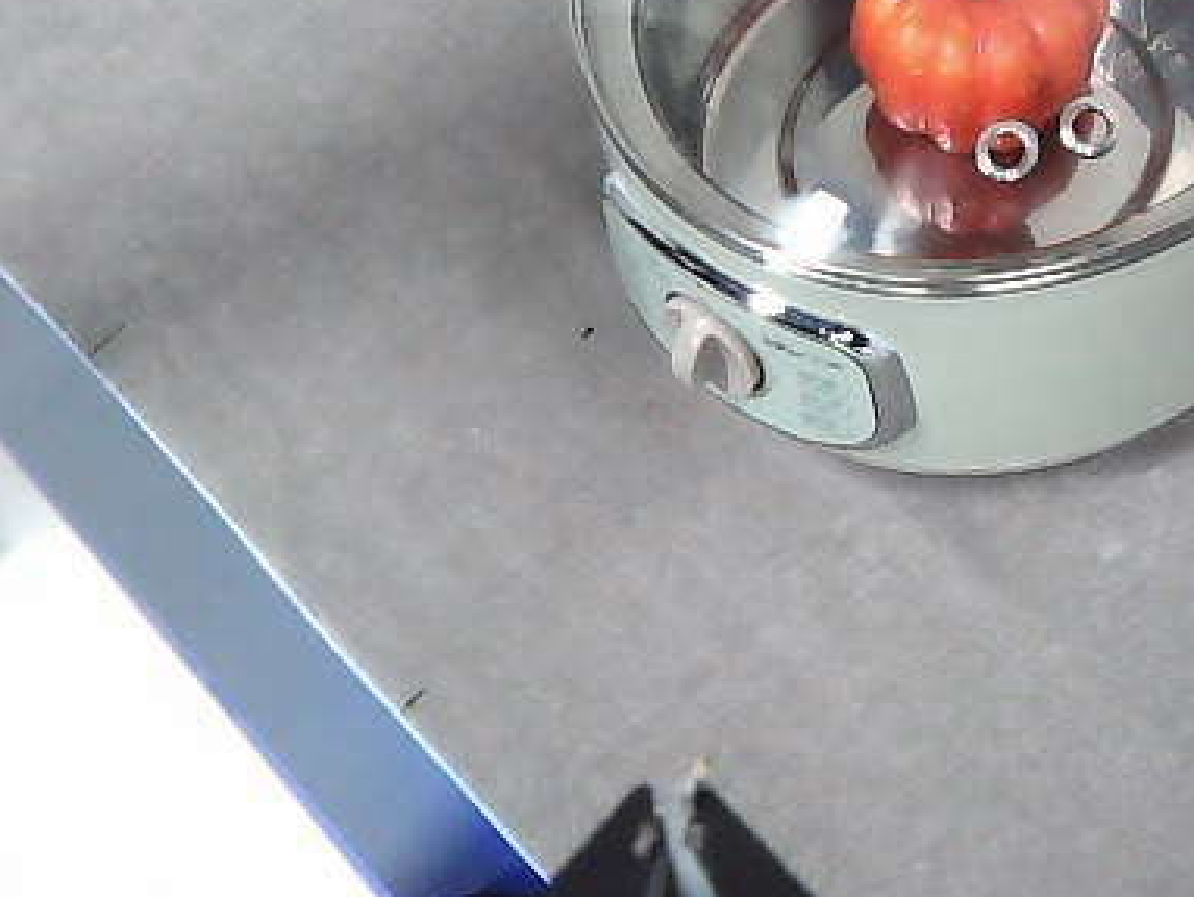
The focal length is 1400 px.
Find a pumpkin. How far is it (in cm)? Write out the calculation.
Location: (970, 39)
Edges: (856, 60), (1106, 17)
Size in pixels = sqrt((1106 - 856)**2 + (60 - 17)**2) = 254 px
Real size ~ 8.1 cm
Depth = focal length * real size / size in pixels = 1400 * 8.1 / 254 = 44.6 cm
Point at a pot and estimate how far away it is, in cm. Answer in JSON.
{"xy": [908, 320], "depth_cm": 39.0}
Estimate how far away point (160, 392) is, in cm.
58.7
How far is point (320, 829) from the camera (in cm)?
50.0
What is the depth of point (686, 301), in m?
0.432
